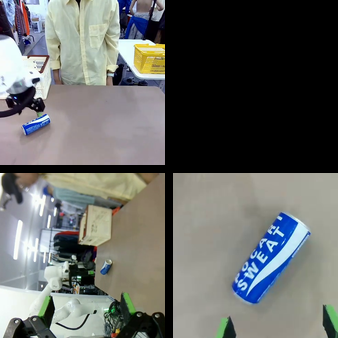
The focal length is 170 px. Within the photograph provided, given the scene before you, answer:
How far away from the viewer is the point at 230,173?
8.40 inches

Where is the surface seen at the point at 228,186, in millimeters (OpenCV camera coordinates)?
(-38, -96, 216)

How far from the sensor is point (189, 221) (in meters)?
0.22

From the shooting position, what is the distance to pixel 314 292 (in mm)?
249

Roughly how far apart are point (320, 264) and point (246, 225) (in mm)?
125

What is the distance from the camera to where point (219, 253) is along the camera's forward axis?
0.23 metres

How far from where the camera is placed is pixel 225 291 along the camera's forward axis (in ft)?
0.78

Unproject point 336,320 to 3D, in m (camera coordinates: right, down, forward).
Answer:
(0.059, 0.047, 0.106)

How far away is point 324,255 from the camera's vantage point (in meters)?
0.24

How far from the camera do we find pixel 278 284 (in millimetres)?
241

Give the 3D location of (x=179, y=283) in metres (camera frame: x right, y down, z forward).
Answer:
(-0.117, 0.041, 0.235)

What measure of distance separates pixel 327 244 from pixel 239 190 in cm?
15.2

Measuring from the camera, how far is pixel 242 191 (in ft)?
0.72

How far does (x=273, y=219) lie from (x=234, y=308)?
0.469 feet

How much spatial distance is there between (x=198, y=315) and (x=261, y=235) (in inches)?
6.21

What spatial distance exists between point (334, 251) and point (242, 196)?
158 mm

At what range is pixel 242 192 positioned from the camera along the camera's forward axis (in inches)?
8.61

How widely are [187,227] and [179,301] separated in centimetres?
11.6
